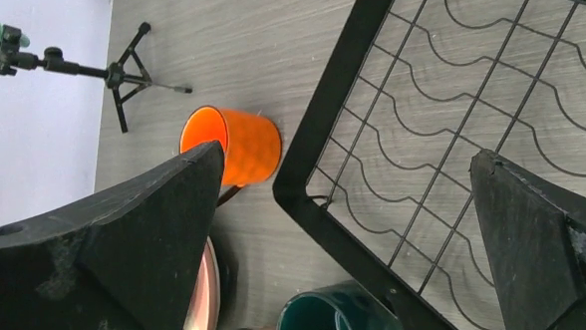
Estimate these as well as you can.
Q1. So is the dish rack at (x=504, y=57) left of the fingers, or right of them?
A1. right

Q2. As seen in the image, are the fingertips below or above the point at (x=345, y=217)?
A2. above

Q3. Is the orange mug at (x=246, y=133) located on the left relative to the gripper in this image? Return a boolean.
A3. true

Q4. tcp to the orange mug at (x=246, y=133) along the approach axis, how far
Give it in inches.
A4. roughly 7.7 in

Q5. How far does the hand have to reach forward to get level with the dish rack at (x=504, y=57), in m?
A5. roughly 0.185 m

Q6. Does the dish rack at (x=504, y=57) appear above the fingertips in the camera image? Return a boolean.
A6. true

